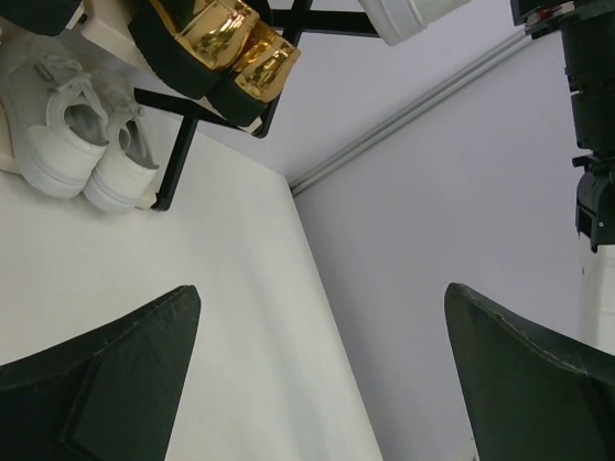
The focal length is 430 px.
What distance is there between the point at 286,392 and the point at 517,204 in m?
0.584

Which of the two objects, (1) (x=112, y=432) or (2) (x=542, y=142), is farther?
(2) (x=542, y=142)

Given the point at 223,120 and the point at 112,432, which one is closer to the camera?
the point at 112,432

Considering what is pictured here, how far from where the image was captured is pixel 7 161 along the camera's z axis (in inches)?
18.76

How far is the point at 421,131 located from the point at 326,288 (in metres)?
0.436

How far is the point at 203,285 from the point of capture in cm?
66.9

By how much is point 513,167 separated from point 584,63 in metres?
0.578

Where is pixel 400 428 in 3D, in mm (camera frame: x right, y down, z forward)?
(197, 419, 895)

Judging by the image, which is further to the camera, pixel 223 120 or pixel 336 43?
pixel 336 43

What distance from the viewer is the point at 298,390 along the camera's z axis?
0.727 m

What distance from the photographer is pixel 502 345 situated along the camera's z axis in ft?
0.327

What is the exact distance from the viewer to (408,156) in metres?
1.014

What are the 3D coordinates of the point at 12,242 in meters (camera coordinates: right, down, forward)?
(-0.312, 0.012, 0.458)

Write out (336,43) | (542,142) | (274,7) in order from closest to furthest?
(274,7)
(336,43)
(542,142)

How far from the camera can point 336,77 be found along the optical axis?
876 mm

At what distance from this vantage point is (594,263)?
1.256 feet

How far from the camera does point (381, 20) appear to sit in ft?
1.208

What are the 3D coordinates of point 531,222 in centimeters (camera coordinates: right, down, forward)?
(44.6, -1.6, 84.2)

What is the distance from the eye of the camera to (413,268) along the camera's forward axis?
0.950m

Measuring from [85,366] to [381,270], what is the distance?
936 mm

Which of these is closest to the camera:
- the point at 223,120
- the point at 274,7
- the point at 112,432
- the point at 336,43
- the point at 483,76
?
the point at 112,432

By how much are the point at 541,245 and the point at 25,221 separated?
0.843m

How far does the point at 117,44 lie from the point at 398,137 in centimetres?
75.6
